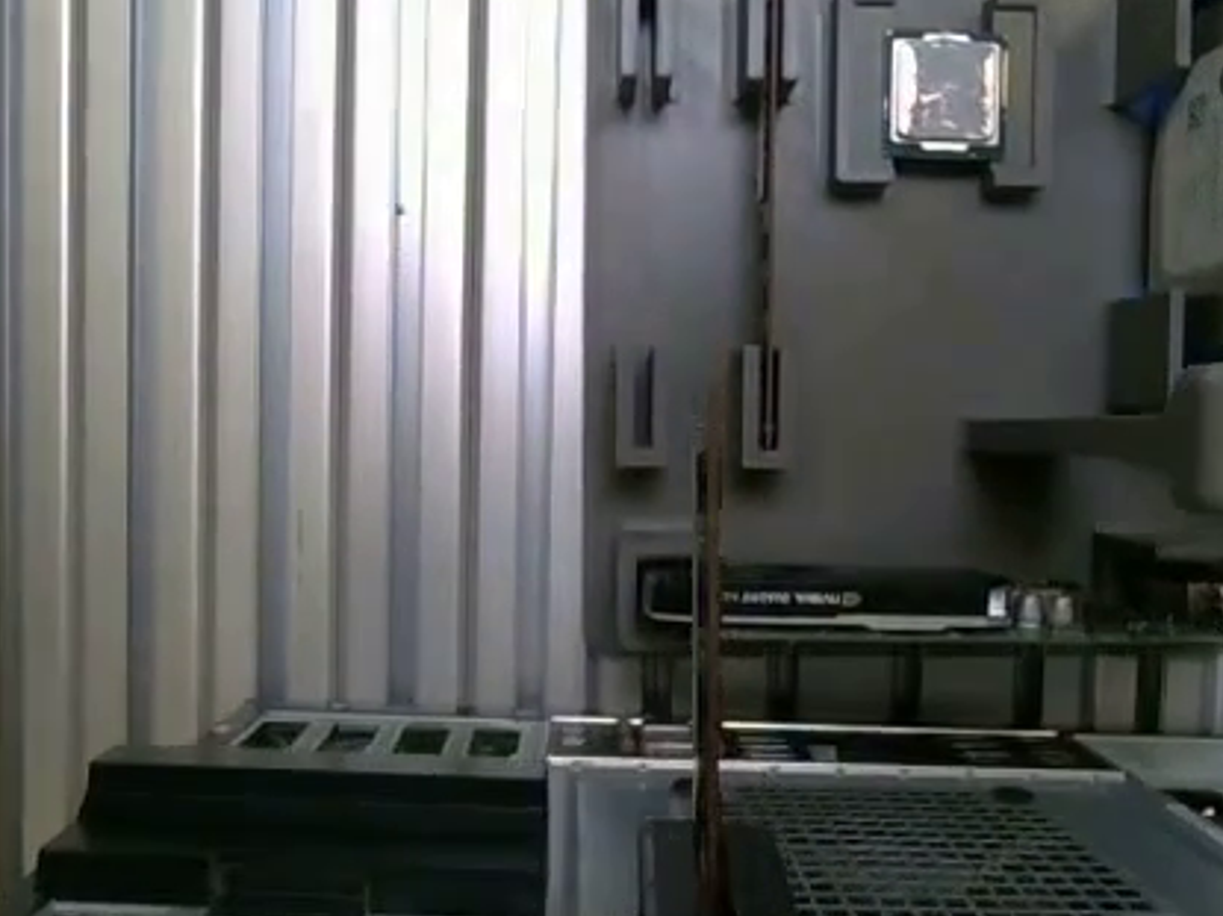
Q: Would you say the square silver processor chip @ [947, 75] is wider than 20 mm? Write 1 for yes and 0 for no.
A: 1
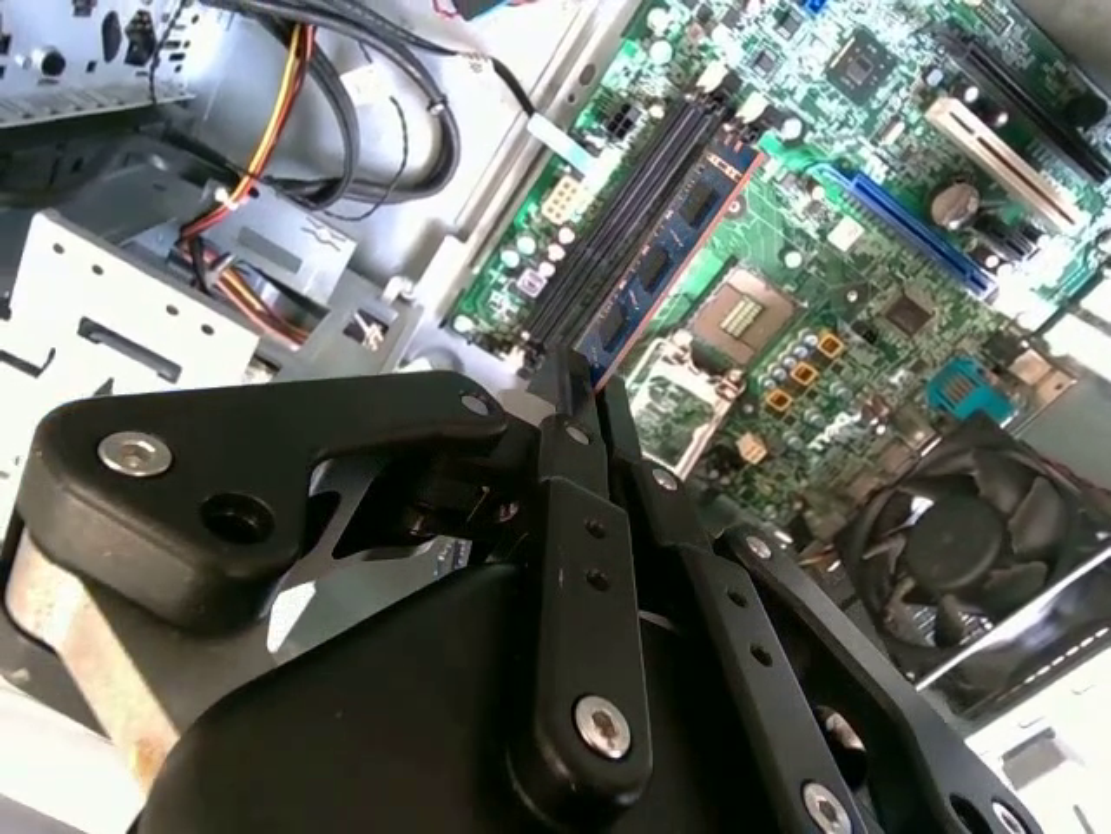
Q: Would you say the small square chip @ [861, 65] is wider than 54 mm? Write 1 for yes and 0 for no.
A: 0
